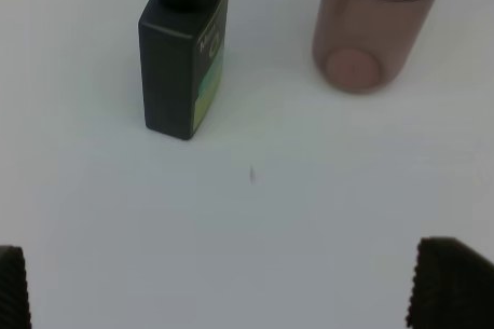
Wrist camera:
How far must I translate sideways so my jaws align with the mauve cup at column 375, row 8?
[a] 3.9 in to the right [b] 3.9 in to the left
a
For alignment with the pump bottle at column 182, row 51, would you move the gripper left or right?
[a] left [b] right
a
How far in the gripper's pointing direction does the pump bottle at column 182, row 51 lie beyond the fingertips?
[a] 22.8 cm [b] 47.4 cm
a
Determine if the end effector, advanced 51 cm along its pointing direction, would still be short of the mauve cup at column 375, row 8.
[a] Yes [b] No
b
